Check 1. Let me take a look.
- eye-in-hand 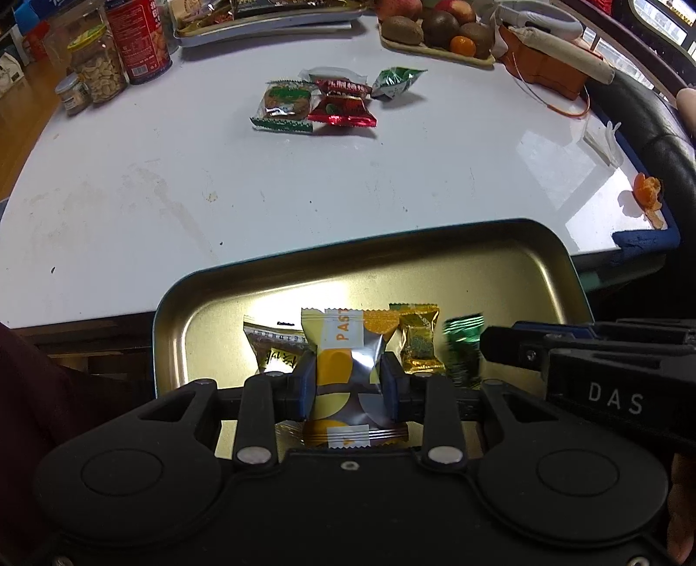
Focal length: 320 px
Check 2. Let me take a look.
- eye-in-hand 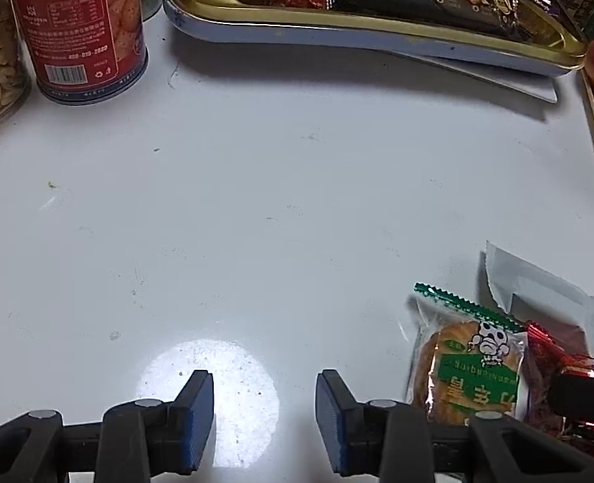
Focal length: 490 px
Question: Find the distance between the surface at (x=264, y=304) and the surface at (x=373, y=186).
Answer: About 9.3cm

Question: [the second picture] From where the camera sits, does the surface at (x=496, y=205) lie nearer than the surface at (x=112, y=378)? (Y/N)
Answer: N

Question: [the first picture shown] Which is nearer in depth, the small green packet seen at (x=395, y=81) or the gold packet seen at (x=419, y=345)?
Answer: The gold packet

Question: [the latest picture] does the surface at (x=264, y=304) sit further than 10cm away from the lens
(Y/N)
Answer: Y

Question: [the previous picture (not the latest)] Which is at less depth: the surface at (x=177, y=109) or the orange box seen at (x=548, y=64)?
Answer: The surface at (x=177, y=109)

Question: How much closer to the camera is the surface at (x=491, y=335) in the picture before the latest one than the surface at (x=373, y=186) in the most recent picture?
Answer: 11.7cm

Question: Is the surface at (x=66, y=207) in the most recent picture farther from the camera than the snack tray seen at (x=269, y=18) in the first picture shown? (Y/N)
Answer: N

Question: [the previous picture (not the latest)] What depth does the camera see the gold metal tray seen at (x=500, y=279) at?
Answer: About 24.0cm

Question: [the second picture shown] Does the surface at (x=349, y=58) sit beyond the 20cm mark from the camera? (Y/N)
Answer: Y

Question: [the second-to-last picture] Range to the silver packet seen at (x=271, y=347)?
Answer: About 17.4cm

